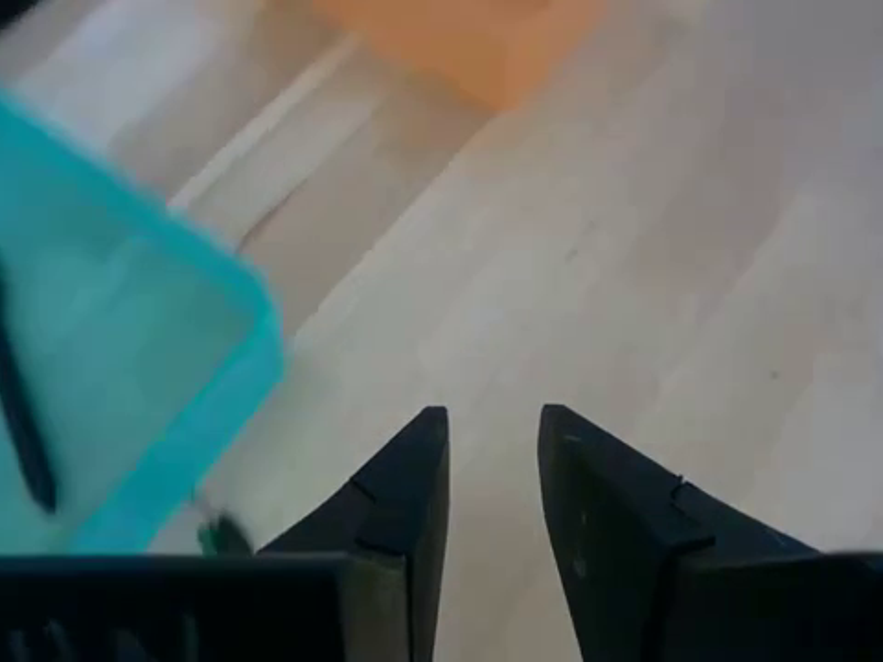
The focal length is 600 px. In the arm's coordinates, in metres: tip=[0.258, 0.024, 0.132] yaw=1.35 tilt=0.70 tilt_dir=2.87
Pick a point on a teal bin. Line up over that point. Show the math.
Teal bin: at (61, 350)
Where the gripper would land: (447, 503)
Offset right in the image ~ -0.173 m
Offset up in the image ~ 0.066 m
Image right, in the arm's axes = (cos(yaw), sin(yaw)) = (cos(1.35), sin(1.35)) = (0.219, 0.976)
Image up, in the arm's axes = (-sin(yaw), cos(yaw)) = (-0.976, 0.219)
Move = offset right * image right + offset up * image up = -0.173 * (0.219, 0.976) + 0.066 * (-0.976, 0.219) = (-0.102, -0.154) m
Target = tip + move = (0.258, 0.024) + (-0.102, -0.154) = (0.156, -0.130) m
Length of the move = sqrt((-0.102)**2 + (-0.154)**2) = 0.185 m
Lined up already (within 0.02 m)? 0.185 >= 0.02, so no
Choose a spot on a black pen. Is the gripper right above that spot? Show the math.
Black pen: at (6, 368)
Where the gripper would land: (447, 503)
Offset right in the image ~ -0.193 m
Offset up in the image ~ 0.055 m
Image right, in the arm's axes = (cos(yaw), sin(yaw)) = (cos(1.35), sin(1.35)) = (0.219, 0.976)
Image up, in the arm's axes = (-sin(yaw), cos(yaw)) = (-0.976, 0.219)
Move = offset right * image right + offset up * image up = -0.193 * (0.219, 0.976) + 0.055 * (-0.976, 0.219) = (-0.096, -0.176) m
Target = tip + move = (0.258, 0.024) + (-0.096, -0.176) = (0.162, -0.152) m
Length of the move = sqrt((-0.096)**2 + (-0.176)**2) = 0.200 m
Lined up (within 0.02 m)? 0.200 >= 0.02, so no
